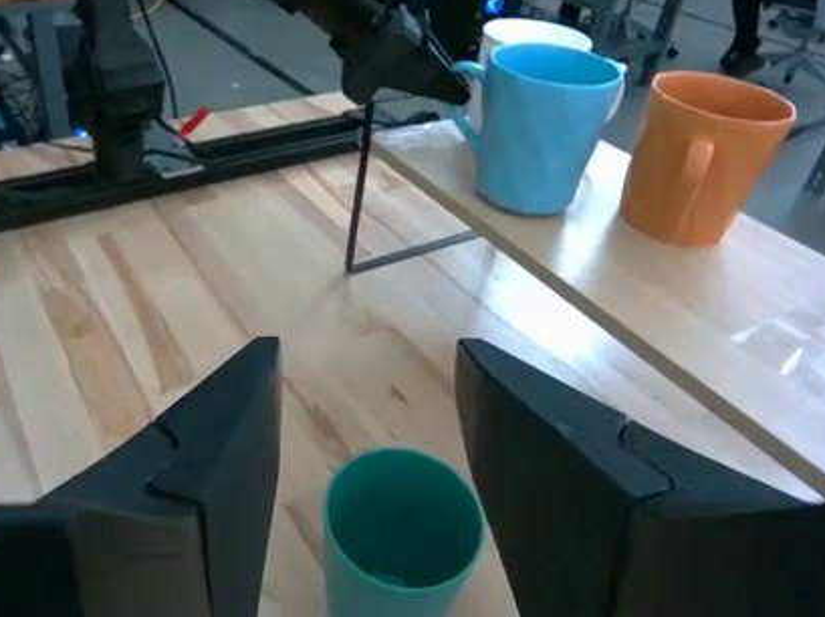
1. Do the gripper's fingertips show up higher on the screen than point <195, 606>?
Yes.
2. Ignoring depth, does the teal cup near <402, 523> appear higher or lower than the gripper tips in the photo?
Lower.
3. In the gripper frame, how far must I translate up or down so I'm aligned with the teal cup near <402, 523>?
Down: 8.1 in.
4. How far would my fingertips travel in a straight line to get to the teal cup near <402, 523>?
11.1 in.
